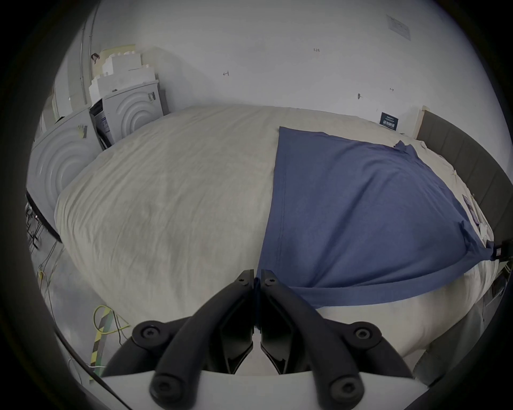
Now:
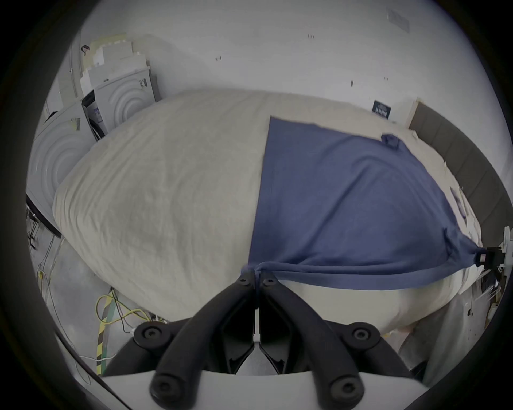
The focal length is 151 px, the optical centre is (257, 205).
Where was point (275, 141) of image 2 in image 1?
[285, 153]
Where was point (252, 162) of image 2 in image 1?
[260, 176]
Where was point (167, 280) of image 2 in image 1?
[157, 308]
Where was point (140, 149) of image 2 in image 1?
[143, 161]
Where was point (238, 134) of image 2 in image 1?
[245, 147]
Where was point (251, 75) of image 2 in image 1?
[258, 90]
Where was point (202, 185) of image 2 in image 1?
[203, 201]
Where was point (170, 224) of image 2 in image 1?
[165, 244]
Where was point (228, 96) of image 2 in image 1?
[235, 111]
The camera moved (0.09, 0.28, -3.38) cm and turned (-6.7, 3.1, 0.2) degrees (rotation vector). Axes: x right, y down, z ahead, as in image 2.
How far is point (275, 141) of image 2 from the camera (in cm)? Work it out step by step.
Match in image 1: (285, 153)
Lens distortion: small
Corrected for the turn = (285, 153) rotated by (6.7, -3.1, -0.2) degrees = (278, 133)
Parallax in y = 133 - 141 = -8 px, too small to triangulate
Depth by eye ≈ 33.6 cm
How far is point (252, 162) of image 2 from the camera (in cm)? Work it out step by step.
Match in image 1: (260, 176)
Lens distortion: small
Corrected for the turn = (260, 176) rotated by (6.7, -3.1, -0.2) degrees = (252, 157)
Parallax in y = 157 - 162 = -5 px, too small to triangulate
Depth by eye ≈ 28.6 cm
